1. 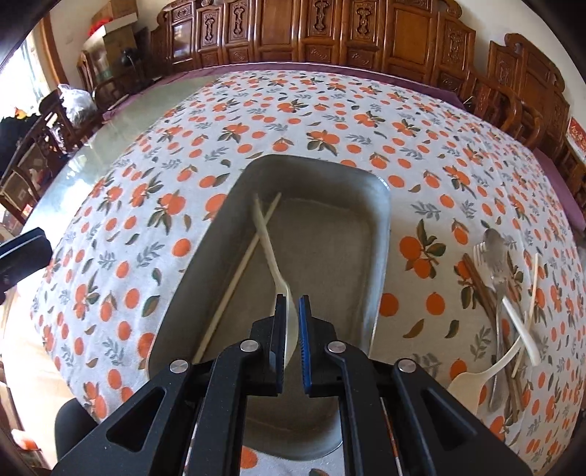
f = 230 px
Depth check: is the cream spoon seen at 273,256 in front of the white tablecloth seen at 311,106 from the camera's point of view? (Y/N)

Y.

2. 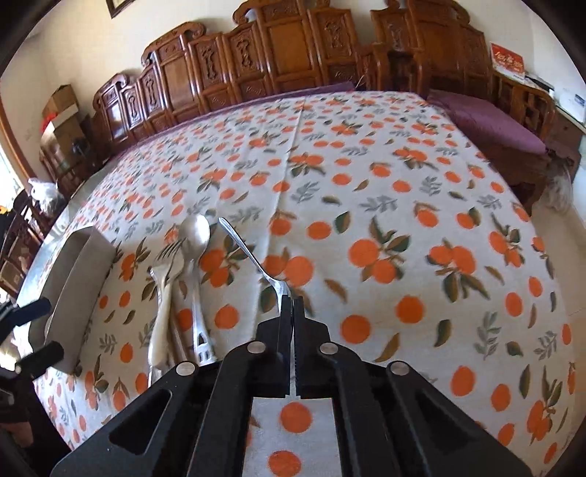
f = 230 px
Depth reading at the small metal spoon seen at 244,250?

About 7.9 inches.

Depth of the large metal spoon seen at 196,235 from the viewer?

About 8.9 inches.

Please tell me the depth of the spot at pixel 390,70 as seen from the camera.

About 17.6 inches.

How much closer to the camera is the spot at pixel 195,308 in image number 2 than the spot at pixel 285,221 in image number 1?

1.5 inches.

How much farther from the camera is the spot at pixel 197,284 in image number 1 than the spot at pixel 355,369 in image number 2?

3.2 inches.

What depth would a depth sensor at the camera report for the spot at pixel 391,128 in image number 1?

About 12.3 inches.

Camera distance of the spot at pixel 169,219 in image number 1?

About 9.1 inches.

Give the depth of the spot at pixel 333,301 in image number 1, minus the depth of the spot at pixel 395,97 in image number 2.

-9.4 inches.

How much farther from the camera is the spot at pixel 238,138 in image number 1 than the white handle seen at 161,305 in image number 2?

5.0 inches.

